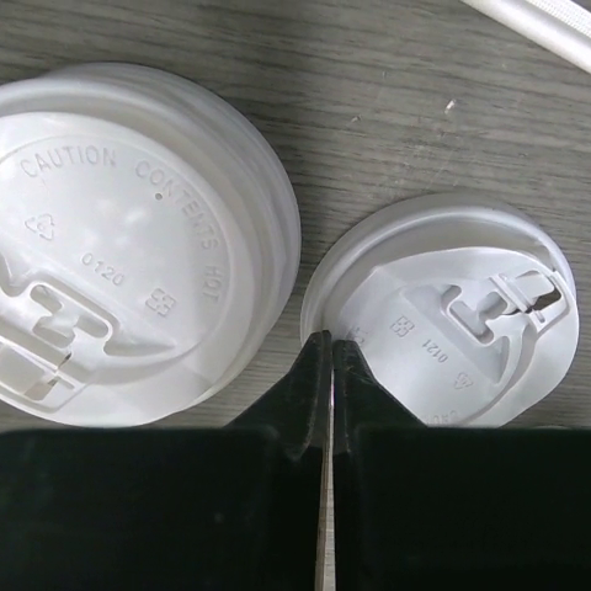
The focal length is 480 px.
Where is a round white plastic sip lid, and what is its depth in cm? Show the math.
Pixel: (451, 289)
Opposite edges: (347, 232), (562, 378)
Size in pixels = sqrt((562 - 347)^2 + (378 - 232)^2) = 260 px
Real size: about 8.2 cm
Distance = focal length * real size / size in pixels = 480 * 8.2 / 260 = 15.1 cm
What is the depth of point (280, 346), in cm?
16.1
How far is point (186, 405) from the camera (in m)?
0.128
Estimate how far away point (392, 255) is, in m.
0.133
